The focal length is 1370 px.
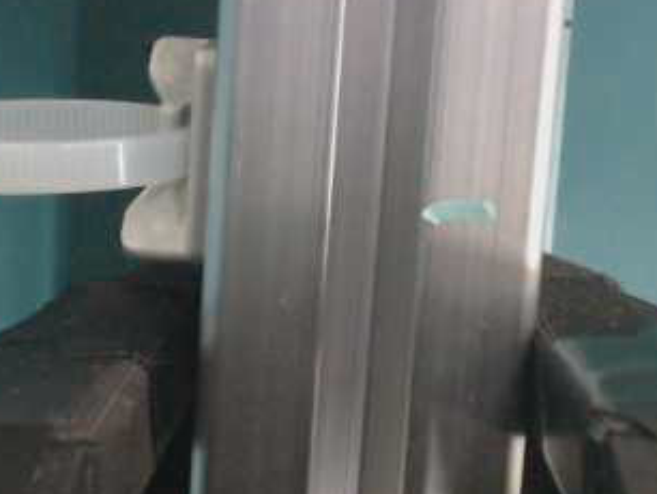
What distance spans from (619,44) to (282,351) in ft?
0.257

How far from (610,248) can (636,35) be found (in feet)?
0.090

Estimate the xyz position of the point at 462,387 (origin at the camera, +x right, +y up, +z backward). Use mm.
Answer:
(11, -12, -115)

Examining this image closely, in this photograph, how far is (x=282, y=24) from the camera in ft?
0.356

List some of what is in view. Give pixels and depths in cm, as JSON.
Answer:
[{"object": "large metal rail", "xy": [391, 127], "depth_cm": 11.1}]

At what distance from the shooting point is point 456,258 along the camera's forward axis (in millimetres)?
113

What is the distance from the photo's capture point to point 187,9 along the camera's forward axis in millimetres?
171

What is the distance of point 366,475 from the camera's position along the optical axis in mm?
115

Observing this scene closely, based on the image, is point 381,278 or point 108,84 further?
point 108,84

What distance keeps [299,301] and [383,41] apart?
0.022 m

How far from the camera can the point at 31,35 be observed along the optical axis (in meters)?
0.169

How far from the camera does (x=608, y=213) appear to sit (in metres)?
0.175

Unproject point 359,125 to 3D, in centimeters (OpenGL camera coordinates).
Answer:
(0.3, 1.0, -11.0)

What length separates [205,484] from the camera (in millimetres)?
115

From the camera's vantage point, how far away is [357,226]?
0.367 feet

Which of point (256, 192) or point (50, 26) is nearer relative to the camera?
point (256, 192)
